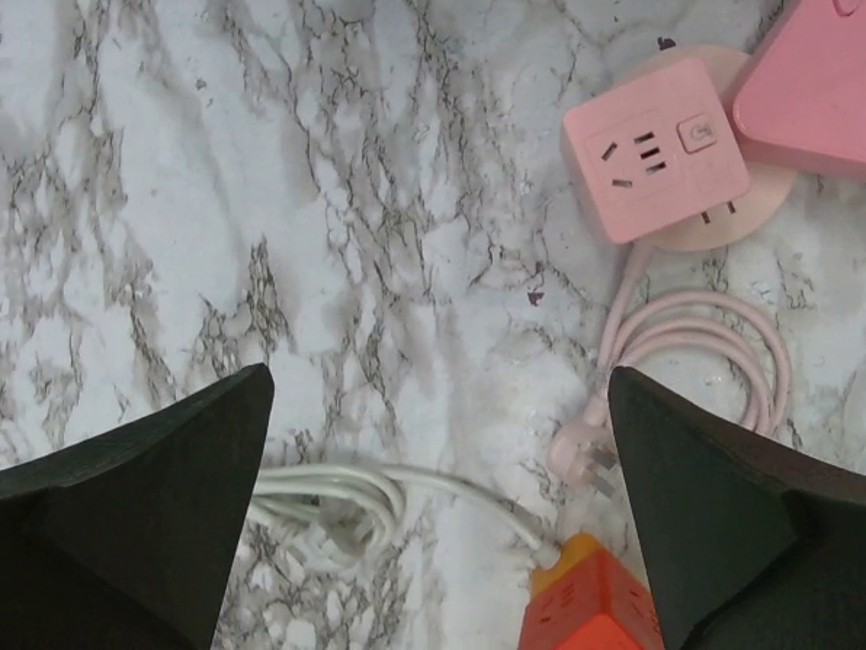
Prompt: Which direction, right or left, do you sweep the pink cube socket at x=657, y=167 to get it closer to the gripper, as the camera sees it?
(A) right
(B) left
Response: (B) left

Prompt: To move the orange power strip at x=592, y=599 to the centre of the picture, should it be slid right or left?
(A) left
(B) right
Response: (A) left

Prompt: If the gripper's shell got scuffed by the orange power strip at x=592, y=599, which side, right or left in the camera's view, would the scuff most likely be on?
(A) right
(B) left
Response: (A) right

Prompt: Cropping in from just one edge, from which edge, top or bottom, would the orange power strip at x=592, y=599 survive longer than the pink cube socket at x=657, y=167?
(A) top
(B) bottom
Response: (A) top

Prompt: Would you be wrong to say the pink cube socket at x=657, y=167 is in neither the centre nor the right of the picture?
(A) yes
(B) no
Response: (A) yes

